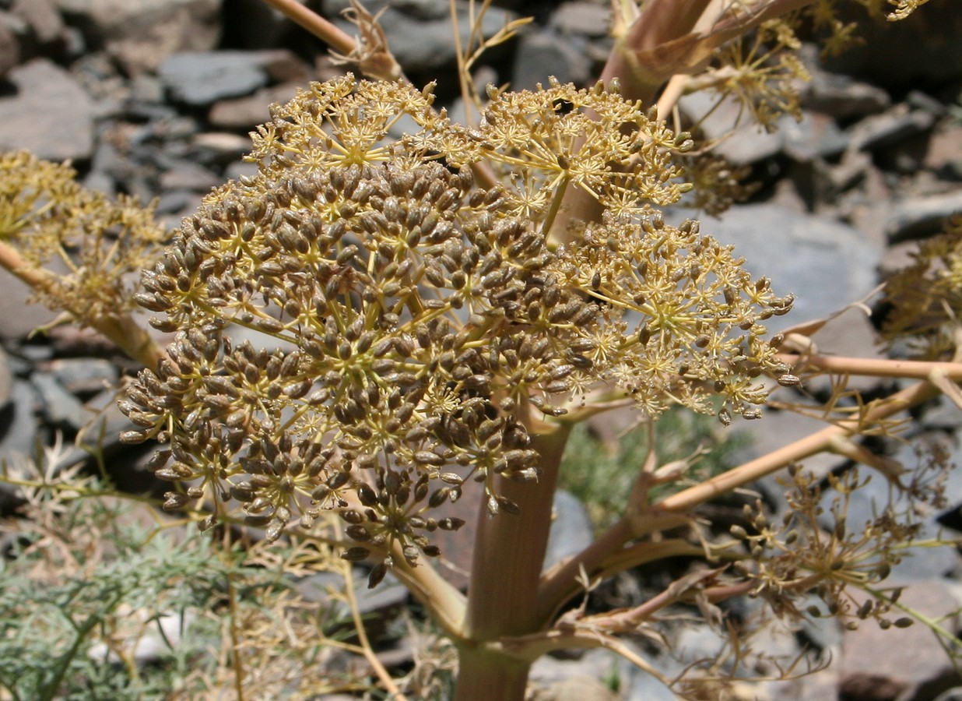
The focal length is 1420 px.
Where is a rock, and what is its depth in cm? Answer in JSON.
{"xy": [799, 258], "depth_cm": 143.1}
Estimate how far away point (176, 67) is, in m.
1.625
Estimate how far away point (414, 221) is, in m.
0.590
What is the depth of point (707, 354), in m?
0.596
